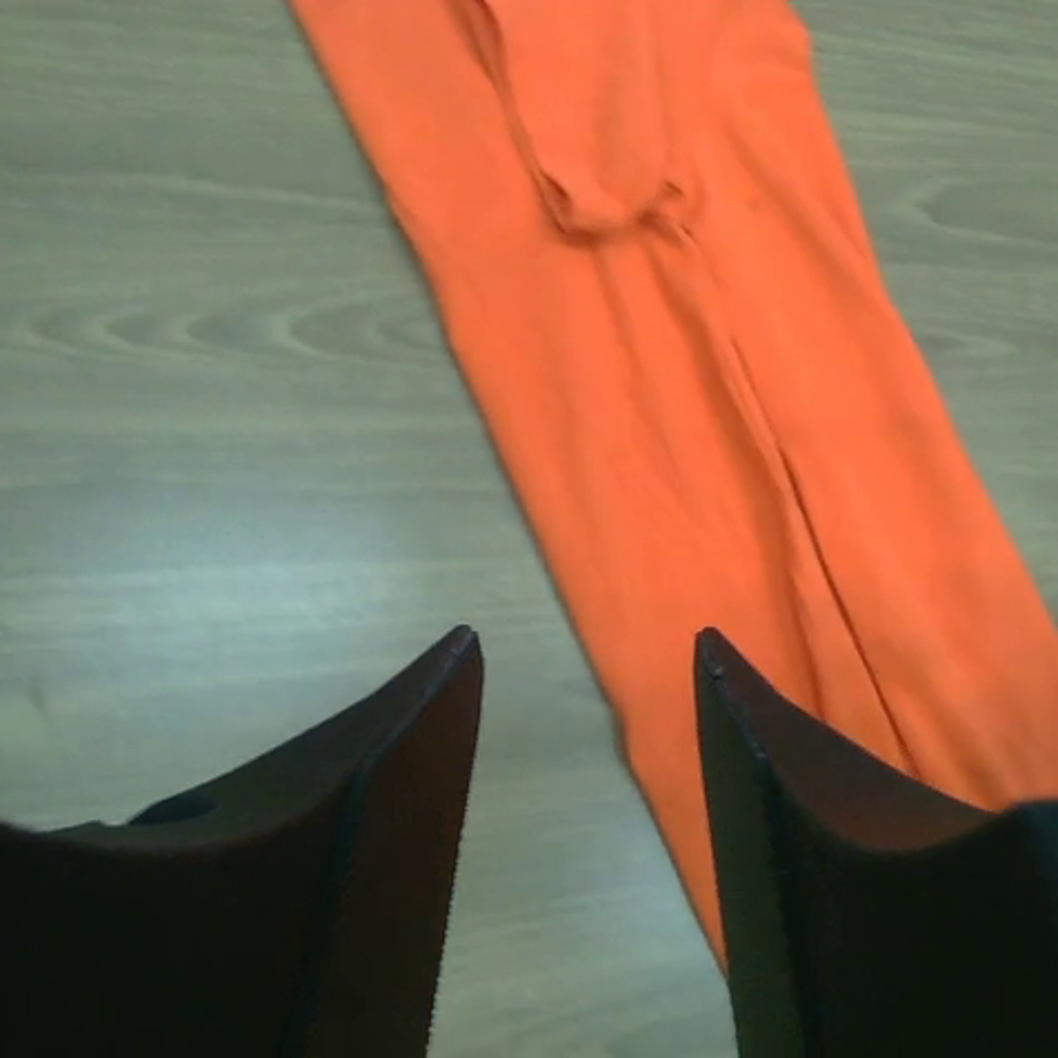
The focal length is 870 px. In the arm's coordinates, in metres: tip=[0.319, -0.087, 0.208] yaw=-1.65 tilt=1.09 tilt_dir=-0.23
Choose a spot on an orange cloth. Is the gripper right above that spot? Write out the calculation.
Orange cloth: at (610, 170)
Going straight down, the gripper lands at: (459, 677)
Error right in the image ~ 0.051 m
Error up in the image ~ 0.207 m
Image right, in the arm's axes = (cos(yaw), sin(yaw)) = (cos(-1.65), sin(-1.65)) = (-0.079, -0.997)
Image up, in the arm's axes = (-sin(yaw), cos(yaw)) = (0.997, -0.079)
Move = error right * image right + error up * image up = 0.051 * (-0.079, -0.997) + 0.207 * (0.997, -0.079) = (0.202, -0.067) m
New position = tip + move = (0.319, -0.087) + (0.202, -0.067) = (0.521, -0.154) m
Distance to move = sqrt(0.202**2 + (-0.067)**2) = 0.213 m
Lined up (within 0.02 m)? 0.213 >= 0.02, so no
